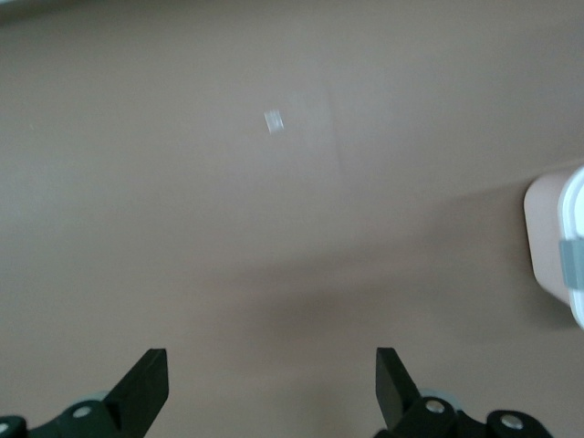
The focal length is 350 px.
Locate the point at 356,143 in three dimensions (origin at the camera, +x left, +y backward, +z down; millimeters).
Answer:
(-99, -568, -127)

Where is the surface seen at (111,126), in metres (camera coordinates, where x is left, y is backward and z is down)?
(0.309, -0.592, -0.163)

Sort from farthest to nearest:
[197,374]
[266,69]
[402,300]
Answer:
1. [197,374]
2. [402,300]
3. [266,69]

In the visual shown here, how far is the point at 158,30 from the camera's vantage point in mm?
564

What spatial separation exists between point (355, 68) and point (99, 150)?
0.447m

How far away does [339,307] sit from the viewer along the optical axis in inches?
23.98

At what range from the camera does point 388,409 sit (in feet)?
0.421

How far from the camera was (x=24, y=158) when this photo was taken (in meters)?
0.611

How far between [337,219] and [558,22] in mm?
438

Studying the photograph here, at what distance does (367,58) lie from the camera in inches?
21.55

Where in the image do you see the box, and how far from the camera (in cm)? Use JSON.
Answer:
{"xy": [546, 246], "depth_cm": 51.0}

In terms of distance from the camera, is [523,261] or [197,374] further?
[197,374]

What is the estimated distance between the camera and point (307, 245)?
59.8 cm

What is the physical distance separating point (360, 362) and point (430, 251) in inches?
9.02

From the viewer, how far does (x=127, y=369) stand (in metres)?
0.657

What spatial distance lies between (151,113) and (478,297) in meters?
0.626

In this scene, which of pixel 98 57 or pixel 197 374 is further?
pixel 197 374

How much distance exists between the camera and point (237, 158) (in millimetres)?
585
